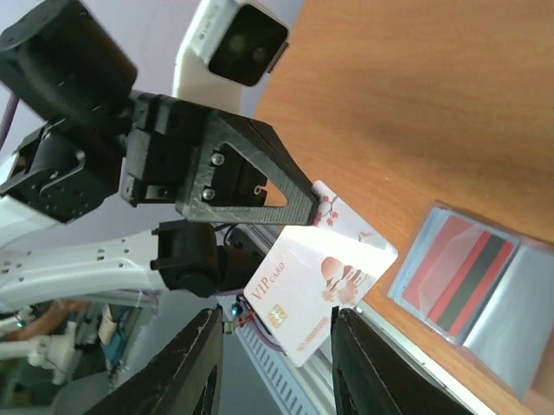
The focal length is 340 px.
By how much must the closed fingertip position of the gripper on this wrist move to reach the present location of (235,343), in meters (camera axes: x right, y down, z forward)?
(-0.057, 0.170, 0.403)

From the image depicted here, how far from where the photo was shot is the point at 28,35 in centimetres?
18.5

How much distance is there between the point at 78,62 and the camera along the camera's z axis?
200 millimetres

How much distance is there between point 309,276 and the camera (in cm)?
17.0

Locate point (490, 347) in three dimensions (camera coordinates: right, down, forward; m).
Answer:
(0.155, 0.102, 0.241)

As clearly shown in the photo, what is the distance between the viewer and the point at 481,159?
0.293 meters

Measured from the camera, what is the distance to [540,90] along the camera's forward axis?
10.68 inches

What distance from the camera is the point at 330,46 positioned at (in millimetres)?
514

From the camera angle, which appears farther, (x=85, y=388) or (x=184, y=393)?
(x=85, y=388)

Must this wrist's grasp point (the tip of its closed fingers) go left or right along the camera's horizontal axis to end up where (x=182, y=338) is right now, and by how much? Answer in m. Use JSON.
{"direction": "left", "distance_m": 0.021}

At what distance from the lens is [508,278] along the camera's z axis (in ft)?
0.804

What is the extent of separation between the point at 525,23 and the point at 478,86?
6.0 centimetres

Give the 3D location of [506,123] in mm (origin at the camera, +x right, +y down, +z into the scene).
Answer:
(197, -69, 285)

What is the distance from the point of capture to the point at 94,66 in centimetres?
20.7

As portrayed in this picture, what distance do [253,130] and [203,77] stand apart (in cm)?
4.4

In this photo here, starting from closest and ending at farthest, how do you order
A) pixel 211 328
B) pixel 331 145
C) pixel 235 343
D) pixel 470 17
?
pixel 211 328 < pixel 470 17 < pixel 331 145 < pixel 235 343

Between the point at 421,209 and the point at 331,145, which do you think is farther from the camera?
the point at 331,145

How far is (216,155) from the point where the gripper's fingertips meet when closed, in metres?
0.113

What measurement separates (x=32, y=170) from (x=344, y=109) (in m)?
0.353

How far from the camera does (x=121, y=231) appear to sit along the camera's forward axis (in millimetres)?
697

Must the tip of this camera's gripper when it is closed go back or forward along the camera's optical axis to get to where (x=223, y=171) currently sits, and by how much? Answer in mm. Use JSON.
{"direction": "forward", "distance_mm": 97}

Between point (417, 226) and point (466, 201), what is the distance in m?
0.049

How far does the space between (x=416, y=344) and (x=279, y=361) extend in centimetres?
18.5

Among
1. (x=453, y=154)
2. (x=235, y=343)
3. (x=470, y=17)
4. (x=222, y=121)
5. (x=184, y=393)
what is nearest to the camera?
(x=184, y=393)

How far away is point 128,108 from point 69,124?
0.050 m

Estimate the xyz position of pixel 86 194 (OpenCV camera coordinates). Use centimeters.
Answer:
(-15.0, -0.9, 27.0)

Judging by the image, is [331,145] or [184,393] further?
[331,145]
